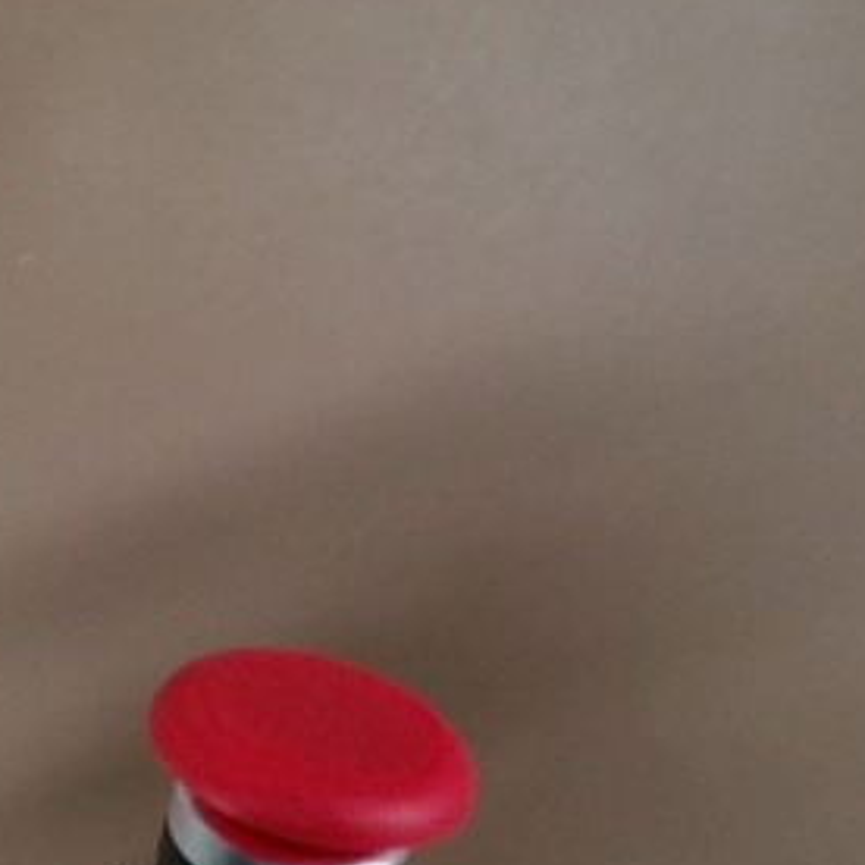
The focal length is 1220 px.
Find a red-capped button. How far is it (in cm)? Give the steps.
Pixel: (314, 763)
Edge pixels: (161, 756), (468, 756)
Apparent span = 468 − 161 = 307 px
Real span ≈ 3.7 cm
Distance = focal length × real span ÷ apparent span = 1220 × 3.7 ÷ 307 = 14.7 cm
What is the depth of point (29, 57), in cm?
41.9
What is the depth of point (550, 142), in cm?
40.6
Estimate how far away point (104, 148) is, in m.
0.424
